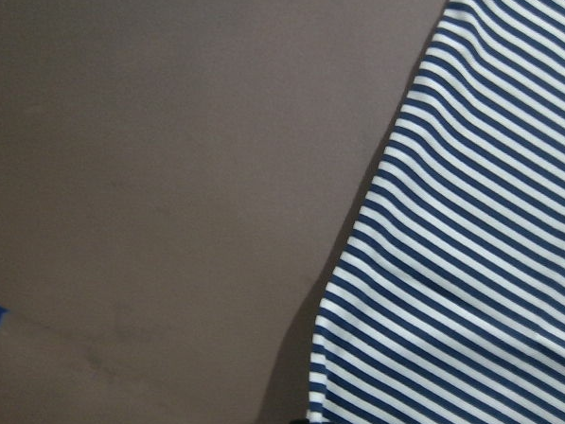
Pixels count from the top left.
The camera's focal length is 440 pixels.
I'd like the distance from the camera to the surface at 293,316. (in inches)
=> Estimated at 6.8 inches.
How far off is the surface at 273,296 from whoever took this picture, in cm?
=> Somewhere near 17.2 centimeters.
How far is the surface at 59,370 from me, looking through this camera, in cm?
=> Looks like 16.9 centimeters.
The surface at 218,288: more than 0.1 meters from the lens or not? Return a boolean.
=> true
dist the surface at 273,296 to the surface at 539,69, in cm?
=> Estimated: 14.4 centimeters.
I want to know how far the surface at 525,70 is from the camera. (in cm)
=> It's about 18.2 centimeters away.
